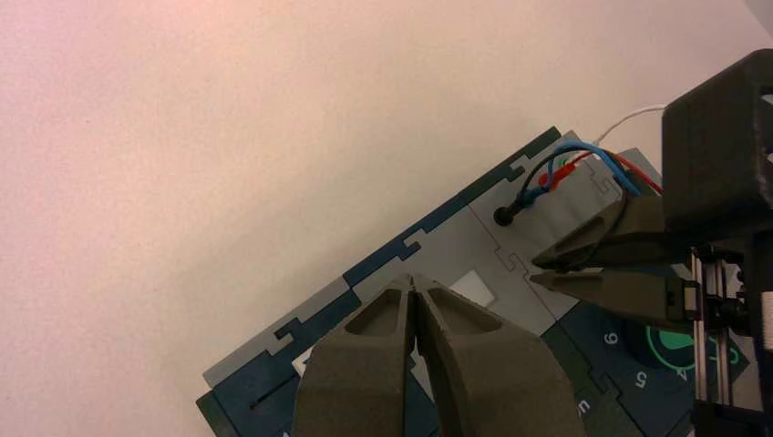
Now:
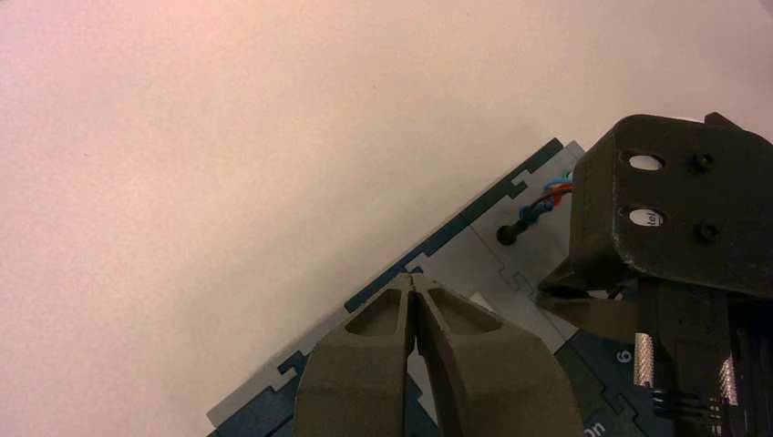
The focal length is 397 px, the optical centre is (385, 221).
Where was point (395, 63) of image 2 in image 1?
[399, 49]
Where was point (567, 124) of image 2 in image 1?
[565, 116]
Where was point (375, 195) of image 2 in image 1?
[374, 176]
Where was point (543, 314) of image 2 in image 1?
[536, 294]
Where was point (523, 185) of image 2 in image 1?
[521, 169]
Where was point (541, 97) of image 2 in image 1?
[540, 91]
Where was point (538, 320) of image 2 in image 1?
[530, 298]
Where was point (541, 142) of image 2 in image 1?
[541, 129]
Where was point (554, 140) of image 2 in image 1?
[553, 128]
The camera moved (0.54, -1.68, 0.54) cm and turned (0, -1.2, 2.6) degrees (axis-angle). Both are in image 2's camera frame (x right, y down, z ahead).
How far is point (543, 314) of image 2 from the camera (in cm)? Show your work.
In image 1: (536, 294)
Lens distortion: small
Without the rotation = (536, 294) rotated by (0, 1.2, -2.6) degrees = (549, 287)
Parallax in y = 287 - 314 = -27 px
Pixels from centre = 287 - 221 = 66 px
Depth = (focal length · move down - pixels from centre · move ahead) / parallax = (397 · (-1.68) - 66 · 0.54) / (-27) = (-666.96 - 35.64) / (-27) = -702.6 / (-27) = 26.0 cm
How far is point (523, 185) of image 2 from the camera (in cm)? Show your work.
In image 1: (521, 169)
Lens distortion: small
Without the rotation = (521, 169) rotated by (0, 1.2, -2.6) degrees = (528, 162)
Parallax in y = 162 - 185 = -23 px
Pixels from centre = 162 - 221 = -59 px
Depth = (focal length · move down - pixels from centre · move ahead) / parallax = (397 · (-1.68) - (-59) · 0.54) / (-23) = (-666.96 - (-31.86)) / (-23) = -635.1 / (-23) = 27.6 cm
